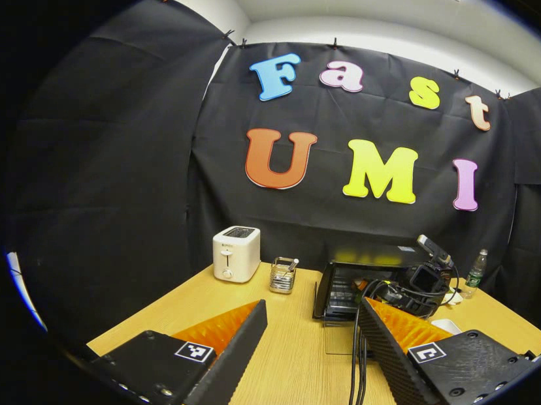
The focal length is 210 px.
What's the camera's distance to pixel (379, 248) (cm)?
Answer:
55.2
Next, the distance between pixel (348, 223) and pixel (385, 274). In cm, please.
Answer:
45.8
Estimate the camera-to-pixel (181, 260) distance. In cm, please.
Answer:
93.7
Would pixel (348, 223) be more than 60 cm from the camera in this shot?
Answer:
yes
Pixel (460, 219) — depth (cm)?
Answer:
69.1
